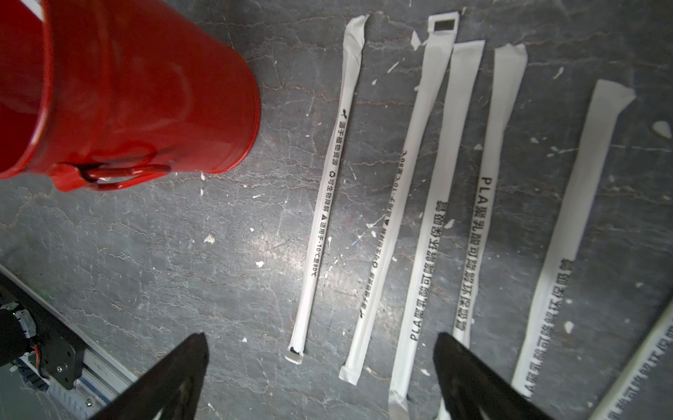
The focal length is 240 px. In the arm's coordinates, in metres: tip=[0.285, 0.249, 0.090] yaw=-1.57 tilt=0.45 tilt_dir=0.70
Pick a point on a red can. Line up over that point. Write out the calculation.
Red can: pixel (129, 97)
Going straight down, the gripper lands at: (358, 271)
Error right in the picture ≈ -0.079 m
Error up in the picture ≈ 0.091 m
Picture right, in the arm's axes = (cos(yaw), sin(yaw)) = (cos(-1.57), sin(-1.57)) = (0.001, -1.000)
Picture up, in the arm's axes = (-sin(yaw), cos(yaw)) = (1.000, 0.001)
Move = error right × picture right + error up × picture up = -0.079 × (0.001, -1.000) + 0.091 × (1.000, 0.001) = (0.091, 0.079) m
Target = tip + move = (0.285, 0.249) + (0.091, 0.079) = (0.376, 0.328) m
Length of the move = √(0.091² + 0.079²) = 0.121 m
Lined up before moving (within 0.02 m)? 0.121 ≥ 0.02, so no
